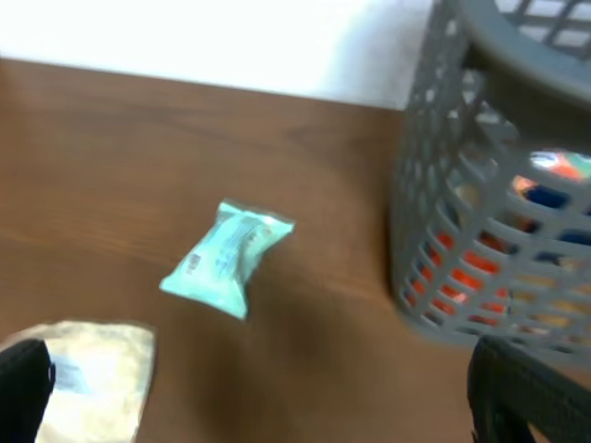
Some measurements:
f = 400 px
The teal packet lies to the gripper's left.
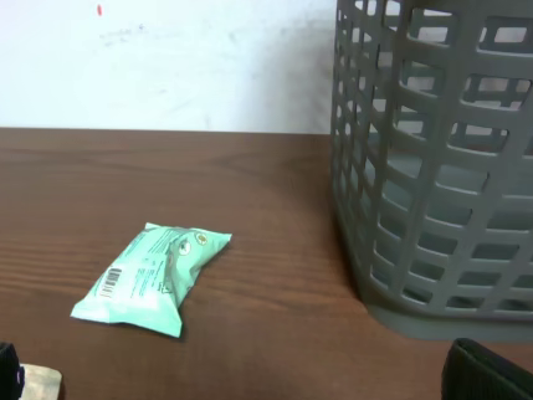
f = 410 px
The teal packet lies to the gripper's left.
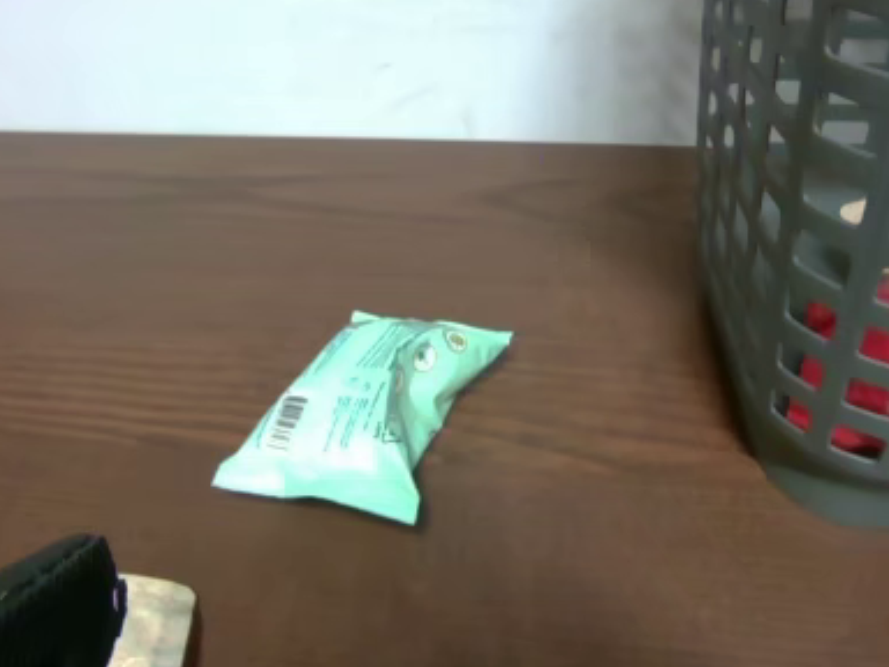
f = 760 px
The teal packet lies to the gripper's left.
